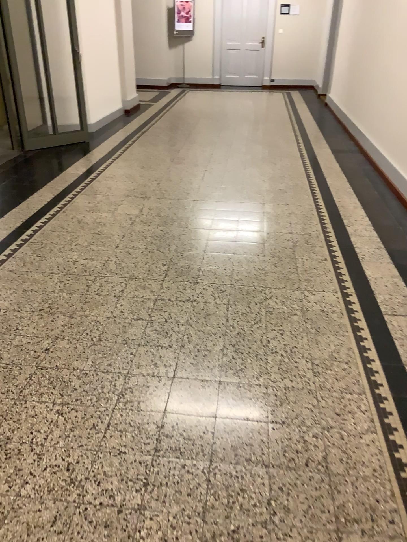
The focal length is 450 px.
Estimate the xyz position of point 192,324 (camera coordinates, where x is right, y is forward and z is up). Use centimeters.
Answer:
(-5, 229, -30)

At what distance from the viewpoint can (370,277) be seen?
8.78 ft

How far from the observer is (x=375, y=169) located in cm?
459

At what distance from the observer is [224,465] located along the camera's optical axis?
155 cm

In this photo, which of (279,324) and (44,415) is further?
(279,324)

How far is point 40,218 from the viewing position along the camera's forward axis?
138 inches

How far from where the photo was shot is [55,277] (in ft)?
8.84

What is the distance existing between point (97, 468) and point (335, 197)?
10.2 feet

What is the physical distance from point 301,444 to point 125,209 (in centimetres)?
250

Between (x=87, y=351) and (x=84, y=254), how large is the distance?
1.03 metres

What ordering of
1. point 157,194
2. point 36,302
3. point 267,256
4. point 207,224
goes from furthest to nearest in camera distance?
point 157,194
point 207,224
point 267,256
point 36,302

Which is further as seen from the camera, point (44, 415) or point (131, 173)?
point (131, 173)

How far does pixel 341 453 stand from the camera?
1.60 m

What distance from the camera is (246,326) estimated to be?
2.28m

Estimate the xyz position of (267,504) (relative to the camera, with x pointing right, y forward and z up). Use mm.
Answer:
(203, 1425, -754)

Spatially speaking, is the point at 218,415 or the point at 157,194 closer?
the point at 218,415

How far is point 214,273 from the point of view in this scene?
2742 millimetres

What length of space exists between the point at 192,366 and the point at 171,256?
107cm

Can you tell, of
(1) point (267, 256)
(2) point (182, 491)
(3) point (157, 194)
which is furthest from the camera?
(3) point (157, 194)

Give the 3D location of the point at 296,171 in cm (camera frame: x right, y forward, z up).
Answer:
(96, 461, 96)

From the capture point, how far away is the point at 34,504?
4.67ft

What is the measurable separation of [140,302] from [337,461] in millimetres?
1290

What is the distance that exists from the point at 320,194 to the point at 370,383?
7.86 feet
